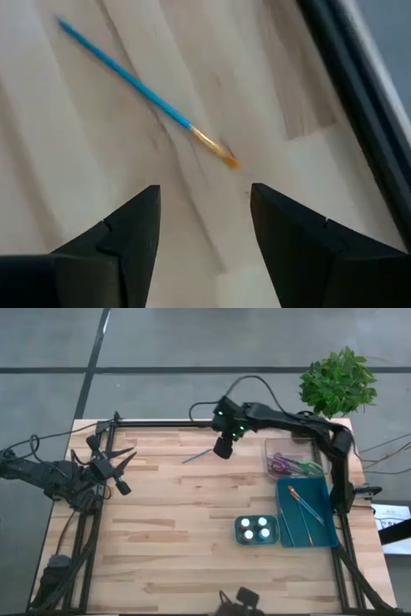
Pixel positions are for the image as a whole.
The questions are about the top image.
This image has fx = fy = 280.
The gripper tips — how far from the blue-handled paintbrush at pixel [127, 77]? [inches] Leave out the unit.
Answer: 5.5
